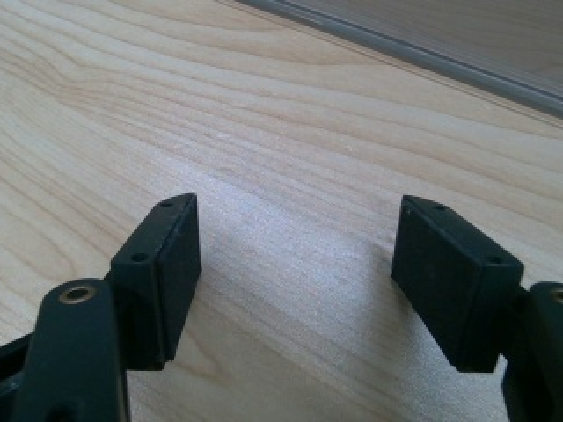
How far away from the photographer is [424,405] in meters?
0.09

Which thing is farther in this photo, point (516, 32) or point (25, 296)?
point (516, 32)

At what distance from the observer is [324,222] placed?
117mm

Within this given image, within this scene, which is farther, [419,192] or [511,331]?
[419,192]

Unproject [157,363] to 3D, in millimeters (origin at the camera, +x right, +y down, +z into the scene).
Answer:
(-23, 28, 68)

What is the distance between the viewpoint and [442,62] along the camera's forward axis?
5.98 inches

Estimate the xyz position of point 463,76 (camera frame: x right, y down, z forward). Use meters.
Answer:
(0.070, -0.052, 0.148)

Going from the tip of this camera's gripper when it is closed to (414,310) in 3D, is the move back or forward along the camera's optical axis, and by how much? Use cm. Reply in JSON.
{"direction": "back", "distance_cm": 1.8}

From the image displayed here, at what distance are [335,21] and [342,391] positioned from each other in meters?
0.14

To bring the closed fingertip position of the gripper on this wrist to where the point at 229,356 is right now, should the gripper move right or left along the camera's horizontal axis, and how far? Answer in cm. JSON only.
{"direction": "left", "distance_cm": 1.8}

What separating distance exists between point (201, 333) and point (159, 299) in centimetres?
3.7

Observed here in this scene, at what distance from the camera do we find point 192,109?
0.14 meters

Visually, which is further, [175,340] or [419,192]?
[419,192]

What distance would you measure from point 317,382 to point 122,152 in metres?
0.09

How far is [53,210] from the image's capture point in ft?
0.38

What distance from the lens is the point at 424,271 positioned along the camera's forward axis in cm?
8.3

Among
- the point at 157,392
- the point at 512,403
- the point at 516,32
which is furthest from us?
the point at 516,32

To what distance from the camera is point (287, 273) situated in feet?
0.36

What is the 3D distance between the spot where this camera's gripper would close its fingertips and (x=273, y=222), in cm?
0.8

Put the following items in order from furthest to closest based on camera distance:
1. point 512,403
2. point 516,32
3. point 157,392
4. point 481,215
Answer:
point 516,32
point 481,215
point 157,392
point 512,403

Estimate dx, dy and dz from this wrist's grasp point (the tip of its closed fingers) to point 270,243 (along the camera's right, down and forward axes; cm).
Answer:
(-0.8, 0.3, 0.0)

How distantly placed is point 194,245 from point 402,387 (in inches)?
2.42

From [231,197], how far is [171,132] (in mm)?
34

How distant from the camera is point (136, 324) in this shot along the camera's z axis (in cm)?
6.6

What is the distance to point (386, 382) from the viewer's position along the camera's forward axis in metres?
0.10

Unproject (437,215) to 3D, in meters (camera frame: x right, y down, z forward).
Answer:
(0.034, 0.001, 0.084)

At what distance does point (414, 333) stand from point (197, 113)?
0.10 m
